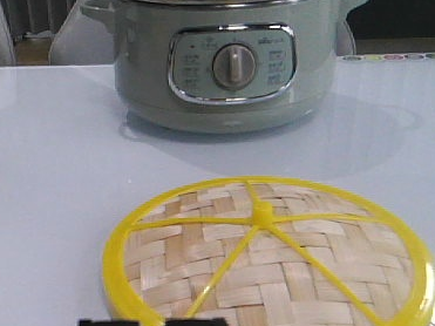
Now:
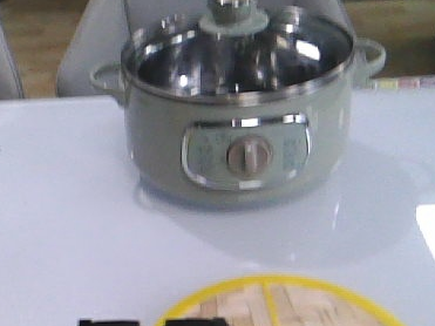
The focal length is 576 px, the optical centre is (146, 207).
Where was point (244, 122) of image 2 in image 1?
[230, 28]
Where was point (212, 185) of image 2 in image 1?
[198, 101]
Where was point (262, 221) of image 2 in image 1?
[247, 147]
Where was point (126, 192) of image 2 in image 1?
[112, 129]
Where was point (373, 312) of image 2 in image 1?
[357, 200]
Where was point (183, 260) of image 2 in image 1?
[165, 174]
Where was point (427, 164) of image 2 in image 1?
[414, 108]
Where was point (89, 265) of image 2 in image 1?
[69, 177]
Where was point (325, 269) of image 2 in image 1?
[310, 180]
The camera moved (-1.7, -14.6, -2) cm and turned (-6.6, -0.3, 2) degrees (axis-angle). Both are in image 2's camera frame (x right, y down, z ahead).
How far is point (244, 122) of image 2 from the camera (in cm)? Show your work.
In image 1: (230, 28)
Lens distortion: small
Without the rotation = (230, 28) rotated by (6.6, 0.3, -2) degrees = (229, -51)
Parallax in y = -51 - 122 = -173 px
Pixels from centre = -51 - 207 = -258 px
Depth = (focal length * move down - pixels from centre * move ahead) / parallax = (576 * (-14.6) - (-258) * (-2)) / (-173) = (-8409.6 - 516) / (-173) = -8925.6 / (-173) = 51.6 cm
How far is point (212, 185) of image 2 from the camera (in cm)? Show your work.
In image 1: (198, 101)
Lens distortion: small
Without the rotation = (198, 101) rotated by (6.6, 0.3, -2) degrees = (198, 29)
Parallax in y = 29 - 185 = -156 px
Pixels from centre = 29 - 207 = -178 px
Depth = (focal length * move down - pixels from centre * move ahead) / parallax = (576 * (-14.6) - (-178) * (-2)) / (-156) = (-8409.6 - 356) / (-156) = -8765.6 / (-156) = 56.2 cm
